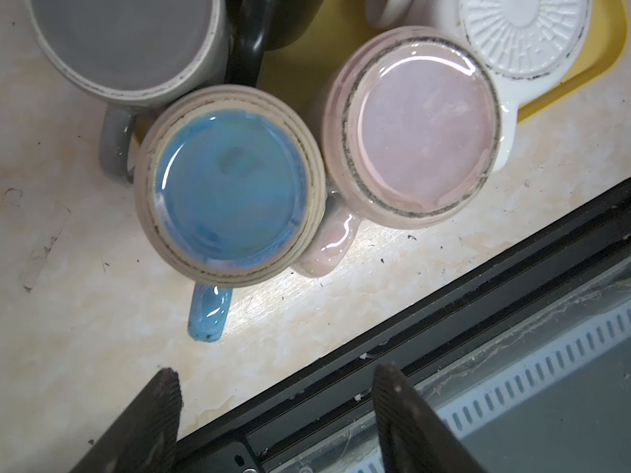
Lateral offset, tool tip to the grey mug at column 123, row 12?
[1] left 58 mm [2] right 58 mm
1
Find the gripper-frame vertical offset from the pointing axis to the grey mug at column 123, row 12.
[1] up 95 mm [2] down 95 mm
1
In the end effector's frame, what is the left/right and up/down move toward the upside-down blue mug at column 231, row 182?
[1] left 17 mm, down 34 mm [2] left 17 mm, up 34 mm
2
